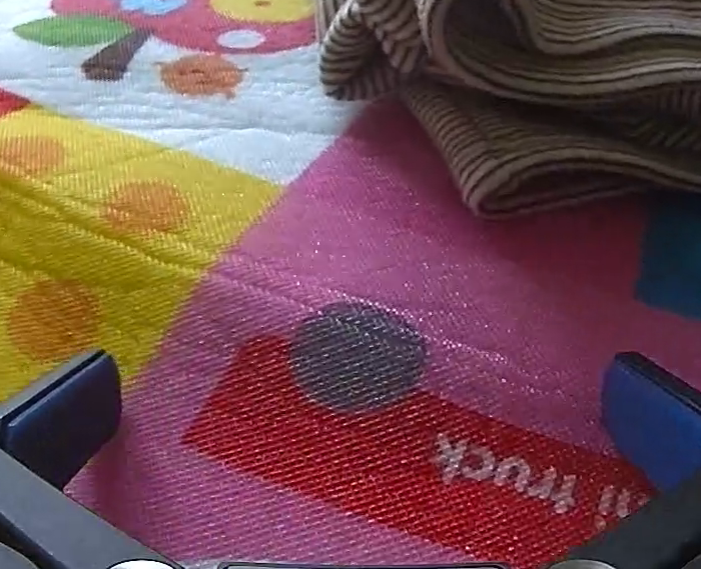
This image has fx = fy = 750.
- Tell me by how much the brown striped garment located at (569,12) is farther from the camera than the surface at (675,468). Give it in cm. Roughly is fine.
- 8 centimeters.
- What's the range from the camera to the colourful quilt located at (7,161)? Give it in cm. Roughly is fine.
- 20 centimeters.
- Which one is closer up, the surface at (585,314) or the surface at (142,63)?
- The surface at (585,314).
- Measure how far the brown striped garment located at (569,12) and the colourful quilt located at (7,161) are from each other. Give it in cm. Roughly is fine.
- 17 centimeters.
